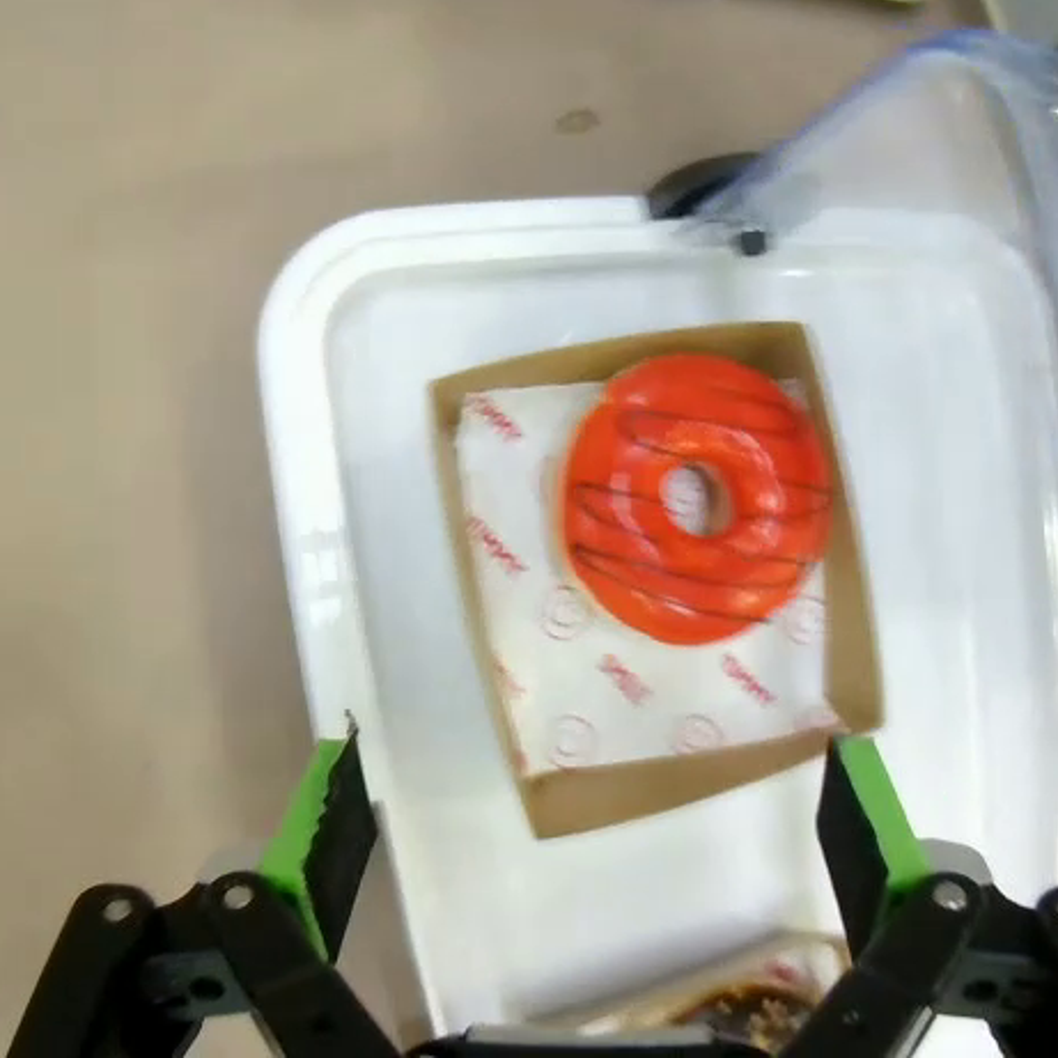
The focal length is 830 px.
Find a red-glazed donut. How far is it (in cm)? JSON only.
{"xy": [705, 414], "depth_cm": 24.9}
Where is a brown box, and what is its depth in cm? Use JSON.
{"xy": [572, 799], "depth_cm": 25.7}
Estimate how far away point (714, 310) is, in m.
0.286
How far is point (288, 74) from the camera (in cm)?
25.9
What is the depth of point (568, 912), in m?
0.270
